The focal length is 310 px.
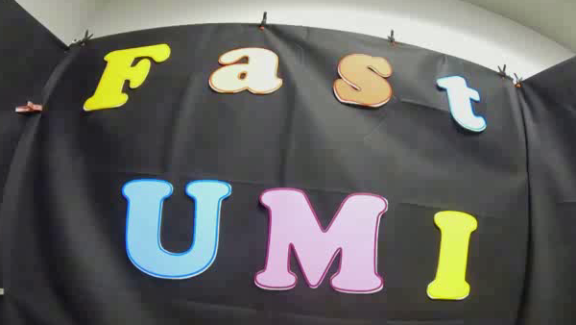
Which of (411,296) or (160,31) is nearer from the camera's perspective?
(411,296)

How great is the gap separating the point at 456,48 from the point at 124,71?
1.350 meters

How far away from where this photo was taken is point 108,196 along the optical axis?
85.9 cm

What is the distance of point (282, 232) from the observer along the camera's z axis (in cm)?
83.9

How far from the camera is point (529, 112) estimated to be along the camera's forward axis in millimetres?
1054

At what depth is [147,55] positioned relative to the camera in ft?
3.501

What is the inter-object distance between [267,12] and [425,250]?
3.970ft

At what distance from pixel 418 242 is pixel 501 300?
1.330ft

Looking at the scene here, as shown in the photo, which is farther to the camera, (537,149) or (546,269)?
(537,149)

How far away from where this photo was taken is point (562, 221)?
794 millimetres

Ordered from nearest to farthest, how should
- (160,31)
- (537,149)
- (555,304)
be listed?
(555,304)
(537,149)
(160,31)

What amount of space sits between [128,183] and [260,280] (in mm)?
523

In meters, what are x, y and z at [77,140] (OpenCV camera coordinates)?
(-0.720, -0.144, 0.921)

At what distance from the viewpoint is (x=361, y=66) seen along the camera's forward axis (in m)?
1.080

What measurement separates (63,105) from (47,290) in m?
0.768

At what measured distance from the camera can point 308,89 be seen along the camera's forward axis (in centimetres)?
101.6

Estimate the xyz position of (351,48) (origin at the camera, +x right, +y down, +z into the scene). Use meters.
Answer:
(0.226, -0.512, 1.115)

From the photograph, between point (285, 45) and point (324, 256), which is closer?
point (324, 256)

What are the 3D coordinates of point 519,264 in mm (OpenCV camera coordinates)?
(812, 344, 825)

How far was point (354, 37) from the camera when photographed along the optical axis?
114.4cm

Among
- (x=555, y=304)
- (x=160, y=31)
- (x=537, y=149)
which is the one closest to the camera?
(x=555, y=304)

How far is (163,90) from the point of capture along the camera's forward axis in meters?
1.002

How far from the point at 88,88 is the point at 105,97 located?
113mm
